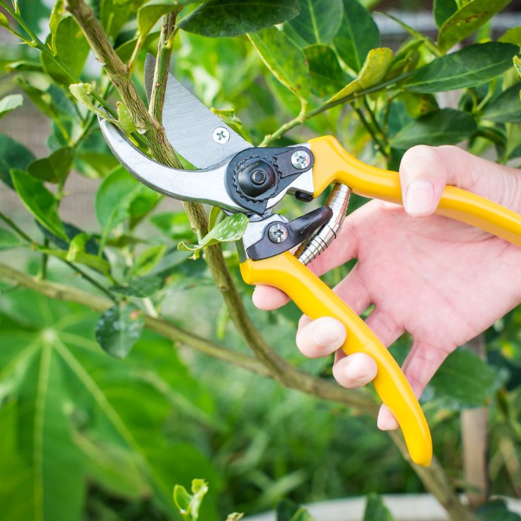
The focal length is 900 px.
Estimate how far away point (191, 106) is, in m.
0.411
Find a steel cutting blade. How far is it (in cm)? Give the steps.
Pixel: (194, 125)
Edge pixels: (144, 64), (225, 159)
Size in the image = sqrt((225 - 144)^2 + (159 - 64)^2) = 125 px
True size: about 5.7 cm
Depth = focal length * true size / size in the image = 900 * 5.7 / 125 = 41.0 cm
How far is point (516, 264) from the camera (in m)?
0.466
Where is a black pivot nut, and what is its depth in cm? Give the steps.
Pixel: (256, 178)
Edge pixels: (240, 188), (272, 168)
Size in the image = sqrt((272 - 240)^2 + (188 - 168)^2) = 38 px
True size: about 1.7 cm
Depth = focal length * true size / size in the image = 900 * 1.7 / 38 = 40.3 cm
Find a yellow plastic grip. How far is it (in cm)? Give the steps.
Pixel: (353, 343)
Edge pixels: (273, 257), (432, 454)
Size in the image = sqrt((432 - 273)^2 + (454 - 257)^2) = 253 px
True size: about 11.4 cm
Depth = focal length * true size / size in the image = 900 * 11.4 / 253 = 40.6 cm
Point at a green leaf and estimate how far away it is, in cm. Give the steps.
Pixel: (464, 68)
Edge pixels: (404, 86), (518, 49)
Size in the image = sqrt((518 - 404)^2 + (86 - 49)^2) = 120 px
True size: about 5.4 cm
Depth = focal length * true size / size in the image = 900 * 5.4 / 120 = 40.5 cm
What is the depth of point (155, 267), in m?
0.466
